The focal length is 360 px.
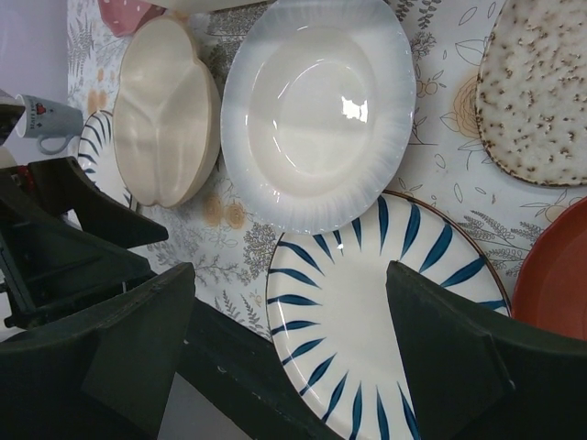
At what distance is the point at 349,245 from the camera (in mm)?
286

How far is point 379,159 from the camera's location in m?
0.234

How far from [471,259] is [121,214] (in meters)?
0.308

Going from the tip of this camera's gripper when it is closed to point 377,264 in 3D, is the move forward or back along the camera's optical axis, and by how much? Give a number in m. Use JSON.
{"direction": "forward", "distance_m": 0.124}

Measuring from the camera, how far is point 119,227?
0.352 metres

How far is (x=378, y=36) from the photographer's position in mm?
229

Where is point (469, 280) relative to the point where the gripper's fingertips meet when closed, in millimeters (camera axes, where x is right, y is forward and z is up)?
(112, 78, -17)

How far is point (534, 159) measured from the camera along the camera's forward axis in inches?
7.93

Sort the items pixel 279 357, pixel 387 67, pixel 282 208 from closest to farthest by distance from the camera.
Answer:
pixel 387 67, pixel 282 208, pixel 279 357

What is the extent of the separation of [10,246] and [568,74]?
35.0 cm

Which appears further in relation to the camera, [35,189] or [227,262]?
[227,262]

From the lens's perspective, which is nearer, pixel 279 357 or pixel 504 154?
pixel 504 154

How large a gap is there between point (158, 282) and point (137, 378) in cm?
3.0

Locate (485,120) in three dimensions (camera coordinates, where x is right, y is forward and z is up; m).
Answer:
(0.114, 0.212, 0.061)

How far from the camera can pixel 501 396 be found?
67mm

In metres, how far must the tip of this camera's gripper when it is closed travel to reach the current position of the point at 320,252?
0.155

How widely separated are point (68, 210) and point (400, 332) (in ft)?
1.066

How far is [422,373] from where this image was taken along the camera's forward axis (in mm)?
107

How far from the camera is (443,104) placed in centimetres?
23.7

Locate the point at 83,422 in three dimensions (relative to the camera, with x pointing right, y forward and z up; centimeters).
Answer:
(-4.3, 7.2, -4.0)

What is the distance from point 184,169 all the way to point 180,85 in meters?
0.088

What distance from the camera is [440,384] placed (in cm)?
9.4

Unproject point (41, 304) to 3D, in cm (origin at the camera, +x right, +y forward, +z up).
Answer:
(-17.4, 24.6, -5.6)

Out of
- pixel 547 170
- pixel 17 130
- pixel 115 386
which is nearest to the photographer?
pixel 115 386

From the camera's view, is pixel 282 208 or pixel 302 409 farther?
pixel 302 409

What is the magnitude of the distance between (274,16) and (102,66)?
16.42 inches

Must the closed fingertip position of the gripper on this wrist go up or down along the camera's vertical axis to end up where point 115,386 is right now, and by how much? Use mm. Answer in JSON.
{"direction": "down", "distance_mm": 18}
